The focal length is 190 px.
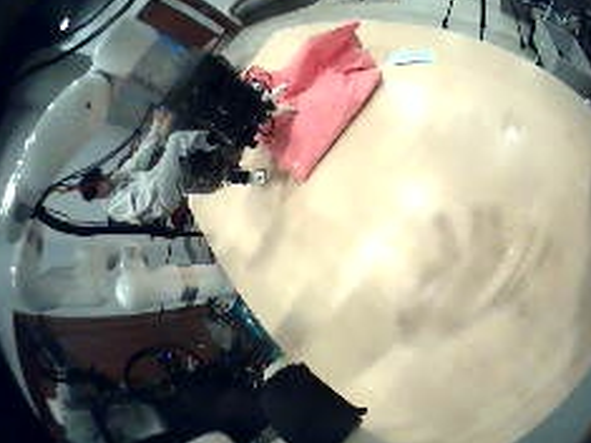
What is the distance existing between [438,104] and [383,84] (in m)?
0.114

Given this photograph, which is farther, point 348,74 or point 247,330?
point 247,330

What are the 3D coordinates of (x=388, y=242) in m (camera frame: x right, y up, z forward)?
(0.138, -0.032, 0.259)

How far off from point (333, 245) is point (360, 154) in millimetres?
164

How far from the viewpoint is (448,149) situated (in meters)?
0.211

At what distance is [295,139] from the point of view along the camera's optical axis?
0.351 metres

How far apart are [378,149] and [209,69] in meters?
0.273

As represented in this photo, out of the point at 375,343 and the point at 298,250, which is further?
the point at 298,250

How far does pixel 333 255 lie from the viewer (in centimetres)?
31.5

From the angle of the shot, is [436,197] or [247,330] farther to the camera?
[247,330]

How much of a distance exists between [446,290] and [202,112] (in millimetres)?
399

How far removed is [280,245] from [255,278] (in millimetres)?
110

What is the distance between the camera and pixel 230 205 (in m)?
0.523

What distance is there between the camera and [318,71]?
0.320m

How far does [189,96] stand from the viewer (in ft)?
0.622

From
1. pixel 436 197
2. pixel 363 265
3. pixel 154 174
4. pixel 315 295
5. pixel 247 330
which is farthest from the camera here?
pixel 154 174

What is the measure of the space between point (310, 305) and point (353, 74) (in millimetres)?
450

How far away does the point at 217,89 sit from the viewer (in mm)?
205

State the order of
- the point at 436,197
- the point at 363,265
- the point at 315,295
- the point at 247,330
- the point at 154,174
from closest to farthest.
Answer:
the point at 436,197, the point at 363,265, the point at 315,295, the point at 247,330, the point at 154,174

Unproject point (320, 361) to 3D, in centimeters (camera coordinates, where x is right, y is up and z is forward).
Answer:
(3.9, -26.5, 30.7)

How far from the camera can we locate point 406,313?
0.753 feet

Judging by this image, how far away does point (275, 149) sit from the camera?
377 millimetres

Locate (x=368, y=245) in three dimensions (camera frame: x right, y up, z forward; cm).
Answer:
(11.2, -3.8, 27.8)
